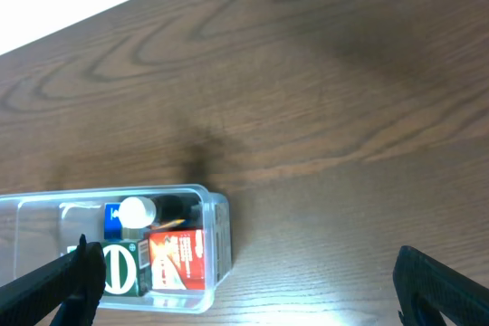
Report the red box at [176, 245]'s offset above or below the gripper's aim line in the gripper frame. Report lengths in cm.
Shift 15.8 cm down.
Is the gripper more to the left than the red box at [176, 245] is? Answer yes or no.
no
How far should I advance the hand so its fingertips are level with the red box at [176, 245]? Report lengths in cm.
Something like 19.5 cm.
